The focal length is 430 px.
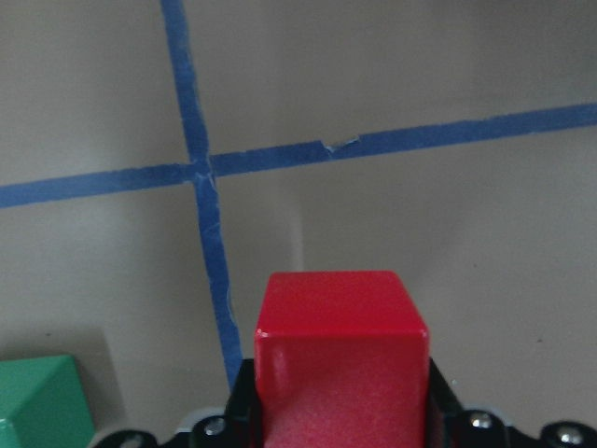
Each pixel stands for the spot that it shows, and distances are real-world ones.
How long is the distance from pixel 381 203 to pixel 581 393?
15.0 cm

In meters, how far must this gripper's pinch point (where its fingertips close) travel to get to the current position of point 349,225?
0.071

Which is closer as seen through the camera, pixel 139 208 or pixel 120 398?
pixel 139 208

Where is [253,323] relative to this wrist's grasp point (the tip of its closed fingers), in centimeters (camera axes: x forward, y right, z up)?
(5.3, -3.6, 0.9)

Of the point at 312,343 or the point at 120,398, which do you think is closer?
the point at 312,343

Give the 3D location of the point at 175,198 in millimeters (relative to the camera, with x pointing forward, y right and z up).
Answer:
(197, -57, 12)

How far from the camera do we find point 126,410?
0.224 meters

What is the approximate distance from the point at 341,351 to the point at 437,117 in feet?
0.380

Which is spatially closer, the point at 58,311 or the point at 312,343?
the point at 312,343

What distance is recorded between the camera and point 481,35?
0.181 meters

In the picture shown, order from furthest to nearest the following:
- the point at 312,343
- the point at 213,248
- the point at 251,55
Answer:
the point at 213,248
the point at 251,55
the point at 312,343

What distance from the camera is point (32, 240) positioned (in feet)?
0.659

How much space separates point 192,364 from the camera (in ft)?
0.716

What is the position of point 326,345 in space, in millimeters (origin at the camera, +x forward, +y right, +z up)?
(124, 7, -34)

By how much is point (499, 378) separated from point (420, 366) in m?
0.124

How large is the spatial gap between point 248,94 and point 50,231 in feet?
0.365

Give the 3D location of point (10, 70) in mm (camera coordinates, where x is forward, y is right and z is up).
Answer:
(182, -123, 66)

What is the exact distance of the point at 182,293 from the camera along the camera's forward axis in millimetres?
208

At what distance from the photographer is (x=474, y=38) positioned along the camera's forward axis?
0.181 metres

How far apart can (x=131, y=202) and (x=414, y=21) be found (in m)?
0.145

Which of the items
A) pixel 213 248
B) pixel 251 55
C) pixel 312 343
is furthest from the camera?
pixel 213 248

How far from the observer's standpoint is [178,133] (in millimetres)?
189

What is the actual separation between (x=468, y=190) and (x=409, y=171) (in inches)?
1.15

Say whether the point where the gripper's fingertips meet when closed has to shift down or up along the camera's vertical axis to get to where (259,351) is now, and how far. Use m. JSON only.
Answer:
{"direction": "up", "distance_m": 0.021}

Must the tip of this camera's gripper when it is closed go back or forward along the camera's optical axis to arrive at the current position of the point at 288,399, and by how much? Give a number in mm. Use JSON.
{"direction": "back", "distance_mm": 33}

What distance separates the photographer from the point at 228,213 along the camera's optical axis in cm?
19.9

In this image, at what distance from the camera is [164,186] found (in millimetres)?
195
